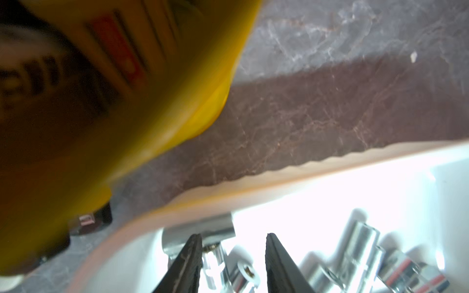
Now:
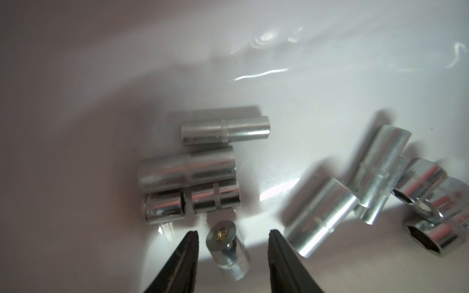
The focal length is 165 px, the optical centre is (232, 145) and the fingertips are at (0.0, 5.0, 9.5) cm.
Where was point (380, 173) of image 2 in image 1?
[359, 265]
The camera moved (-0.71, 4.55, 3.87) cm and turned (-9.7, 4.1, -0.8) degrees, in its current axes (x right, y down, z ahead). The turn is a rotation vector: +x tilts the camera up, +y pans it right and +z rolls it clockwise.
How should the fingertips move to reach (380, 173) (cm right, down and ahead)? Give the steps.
In image 1: (359, 265)
Lens distortion: small
With the camera's turn undone = (359, 265) rotated by (9.7, -4.1, 0.8) degrees = (329, 224)
Shift in x = 329 − 380 = -51 px
Pixels from centre = 329 − 232 = 97 px
Depth = (focal length × move right − pixels from centre × move ahead) ÷ shift = (165 × (-0.71) − 97 × 3.87) ÷ (-51) = (-117.15 − 375.39) ÷ (-51) = -492.54 ÷ (-51) = 9.7 cm
Right of the camera = (x − centre x) × depth ÷ focal length = (380 − 232) × 9.7 ÷ 165 = 8.7 cm
Down from the camera = (y − centre y) × depth ÷ focal length = (173 − 145) × 9.7 ÷ 165 = 1.6 cm
From the fingertips = (right, down, depth) − fingertips = (8.7, 1.6, 9.7) − (0.0, 5.0, 9.5) = (8.7, -3.4, 0.2) cm
Between the fingers? no
